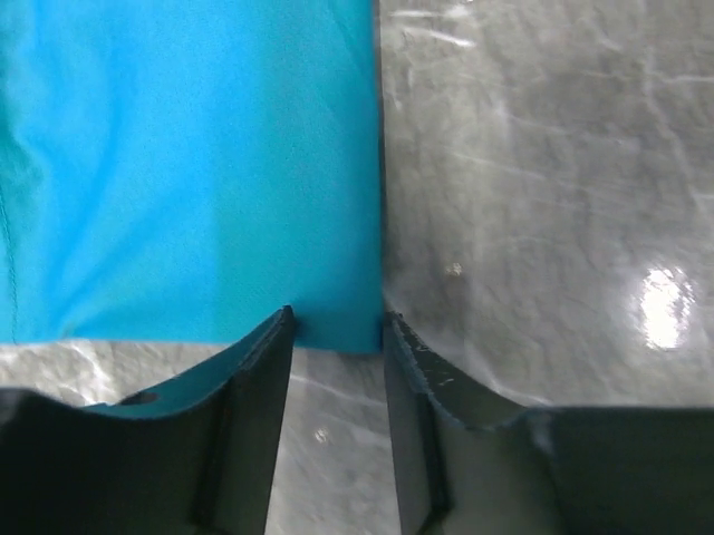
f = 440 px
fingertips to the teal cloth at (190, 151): 8.7 centimetres
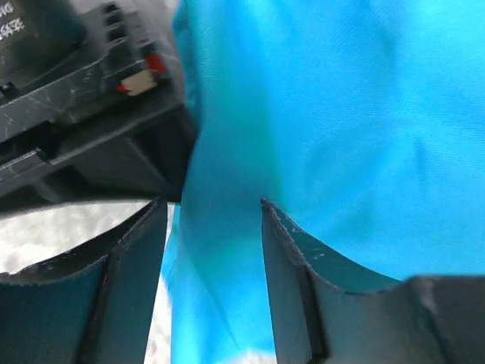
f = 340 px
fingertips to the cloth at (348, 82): 9.3 centimetres
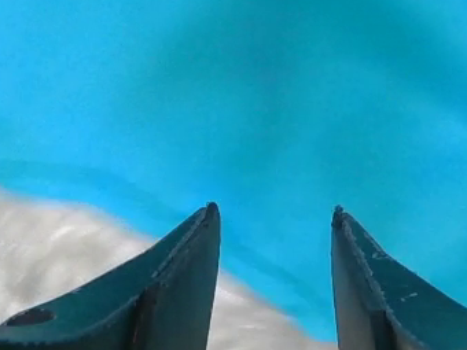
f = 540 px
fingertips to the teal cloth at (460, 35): 11.1 centimetres
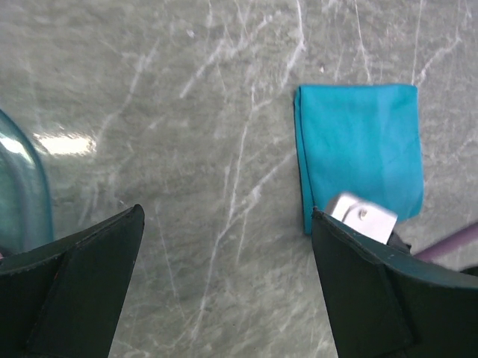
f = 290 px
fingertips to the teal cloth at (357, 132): 30.2 centimetres
